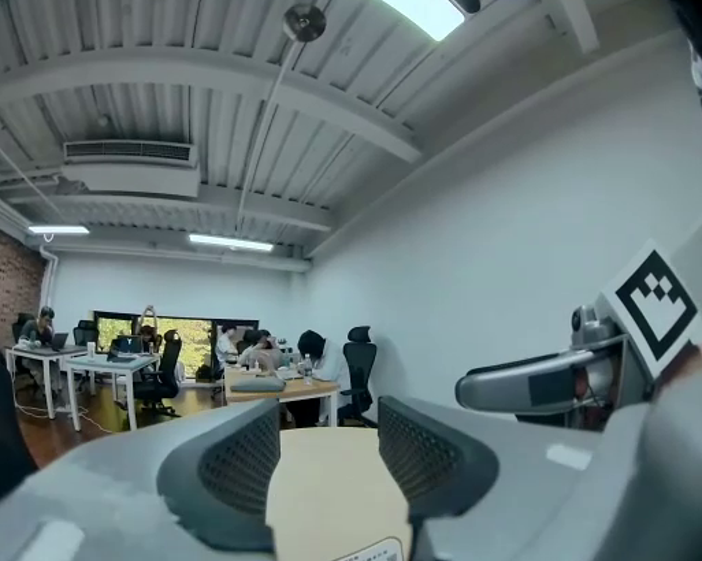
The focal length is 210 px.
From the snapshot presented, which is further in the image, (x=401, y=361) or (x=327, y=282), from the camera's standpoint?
(x=327, y=282)

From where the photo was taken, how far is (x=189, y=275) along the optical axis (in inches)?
123.07

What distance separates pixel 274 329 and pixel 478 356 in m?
3.621

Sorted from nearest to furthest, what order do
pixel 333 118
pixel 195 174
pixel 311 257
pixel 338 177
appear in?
pixel 333 118
pixel 195 174
pixel 338 177
pixel 311 257

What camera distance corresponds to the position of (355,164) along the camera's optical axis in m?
2.135

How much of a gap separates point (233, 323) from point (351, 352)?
2.644 metres

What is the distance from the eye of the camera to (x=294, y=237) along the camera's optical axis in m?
3.758

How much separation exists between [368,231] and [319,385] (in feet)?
5.746

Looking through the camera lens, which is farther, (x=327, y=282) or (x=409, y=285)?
(x=327, y=282)

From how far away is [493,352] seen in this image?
1.195 meters

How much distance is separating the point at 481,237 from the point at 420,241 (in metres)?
0.538

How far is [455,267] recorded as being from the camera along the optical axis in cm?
151.3

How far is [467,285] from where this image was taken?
4.662 ft

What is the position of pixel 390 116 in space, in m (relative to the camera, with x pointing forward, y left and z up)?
(1.547, -0.371, 1.408)

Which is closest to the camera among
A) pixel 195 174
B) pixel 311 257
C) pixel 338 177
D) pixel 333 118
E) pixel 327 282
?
pixel 333 118

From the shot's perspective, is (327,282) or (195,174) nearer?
(195,174)

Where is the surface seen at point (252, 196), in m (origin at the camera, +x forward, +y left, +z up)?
(2.360, 1.225, 1.094)

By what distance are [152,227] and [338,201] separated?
327.6 cm

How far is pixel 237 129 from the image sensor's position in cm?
147.8

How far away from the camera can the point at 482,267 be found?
133.6cm

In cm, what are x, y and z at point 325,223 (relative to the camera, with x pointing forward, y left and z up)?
(288.3, 35.9, 81.3)

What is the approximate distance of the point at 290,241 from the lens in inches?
154.31

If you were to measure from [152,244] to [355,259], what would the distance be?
318.9 centimetres
